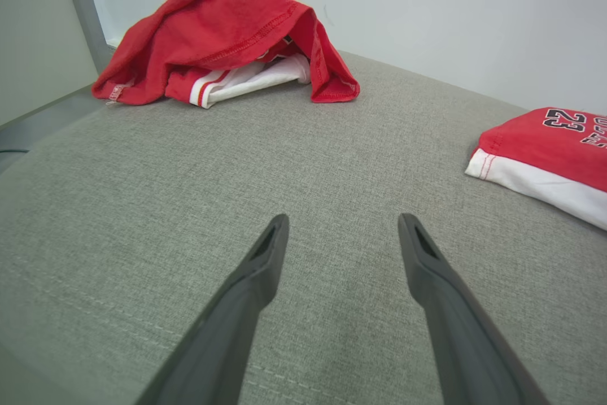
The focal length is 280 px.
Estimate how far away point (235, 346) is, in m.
0.07
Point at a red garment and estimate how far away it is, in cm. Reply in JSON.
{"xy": [208, 35], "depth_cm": 22.4}
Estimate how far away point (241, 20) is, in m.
0.22
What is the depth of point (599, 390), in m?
0.14
